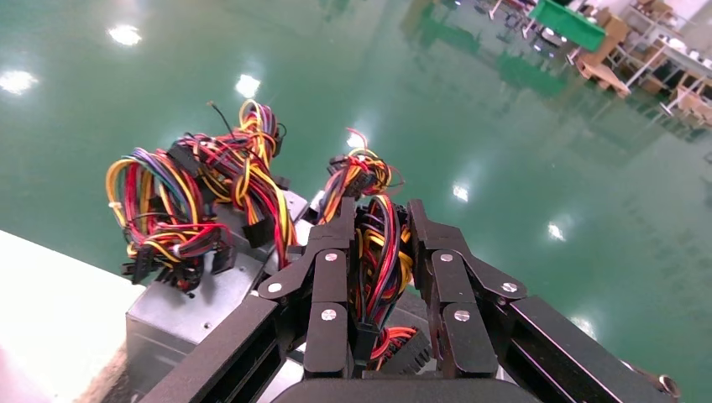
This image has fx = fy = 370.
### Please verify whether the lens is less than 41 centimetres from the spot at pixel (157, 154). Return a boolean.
true

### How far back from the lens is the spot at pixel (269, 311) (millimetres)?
roughly 95 millimetres

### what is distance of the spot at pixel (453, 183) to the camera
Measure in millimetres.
roughly 2071 millimetres

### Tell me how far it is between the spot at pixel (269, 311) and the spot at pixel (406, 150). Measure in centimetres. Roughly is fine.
roughly 206 centimetres

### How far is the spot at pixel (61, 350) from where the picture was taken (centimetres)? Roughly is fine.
roughly 48 centimetres

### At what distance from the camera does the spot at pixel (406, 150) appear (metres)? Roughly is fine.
roughly 2.11 metres

